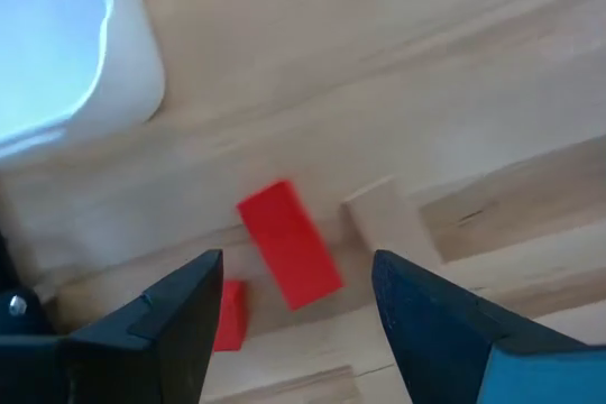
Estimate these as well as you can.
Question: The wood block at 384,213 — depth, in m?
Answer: Roughly 0.201 m.

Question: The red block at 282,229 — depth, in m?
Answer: Roughly 0.182 m.

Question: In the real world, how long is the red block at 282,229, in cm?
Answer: Estimated 6.2 cm.

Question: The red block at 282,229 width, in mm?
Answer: 30 mm wide.

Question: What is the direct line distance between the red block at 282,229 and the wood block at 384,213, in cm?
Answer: Estimated: 6.0 cm.

